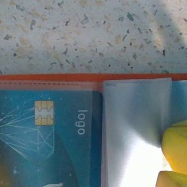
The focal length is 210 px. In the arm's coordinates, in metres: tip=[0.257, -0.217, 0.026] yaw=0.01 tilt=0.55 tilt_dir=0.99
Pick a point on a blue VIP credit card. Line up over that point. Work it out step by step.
Blue VIP credit card: at (37, 153)
Going straight down, the gripper lands at: (66, 173)
Error right in the picture: about -0.013 m
Error up in the picture: about 0.010 m
Picture right, in the arm's axes = (cos(yaw), sin(yaw)) = (cos(0.01), sin(0.01)) = (1.000, 0.010)
Picture up, in the arm's axes = (-sin(yaw), cos(yaw)) = (-0.010, 1.000)
Move = error right * picture right + error up * picture up = -0.013 * (1.000, 0.010) + 0.010 * (-0.010, 1.000) = (-0.013, 0.010) m
New position = tip + move = (0.257, -0.217) + (-0.013, 0.010) = (0.244, -0.207) m
Length of the move = sqrt((-0.013)^2 + 0.010^2) = 0.016 m
Lined up to begin with (within 0.02 m)? 0.016 < 0.02, so yes
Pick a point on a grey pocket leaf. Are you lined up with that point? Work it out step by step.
Grey pocket leaf: at (136, 137)
Going straight down, the gripper lands at: (66, 173)
Error right in the picture: about 0.038 m
Error up in the picture: about 0.016 m
Picture right, in the arm's axes = (cos(yaw), sin(yaw)) = (cos(0.01), sin(0.01)) = (1.000, 0.010)
Picture up, in the arm's axes = (-sin(yaw), cos(yaw)) = (-0.010, 1.000)
Move = error right * picture right + error up * picture up = 0.038 * (1.000, 0.010) + 0.016 * (-0.010, 1.000) = (0.038, 0.016) m
New position = tip + move = (0.257, -0.217) + (0.038, 0.016) = (0.295, -0.201) m
Length of the move = sqrt(0.038^2 + 0.016^2) = 0.041 m
Lined up (within 0.02 m)? 0.041 >= 0.02, so no
